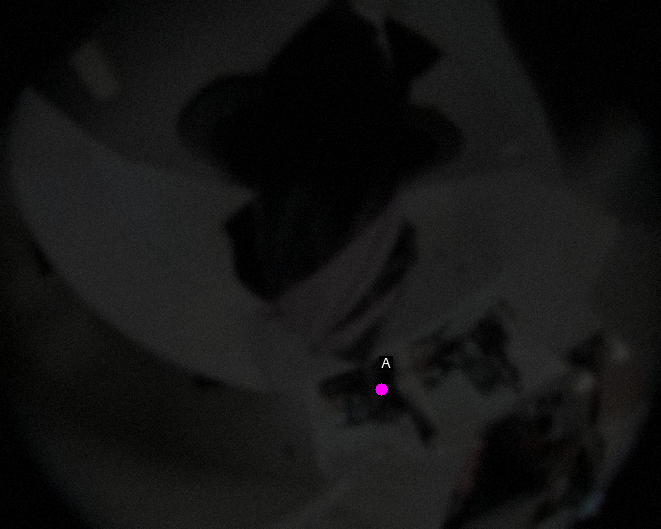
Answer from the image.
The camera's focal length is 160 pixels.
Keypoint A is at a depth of 842 millimetres.
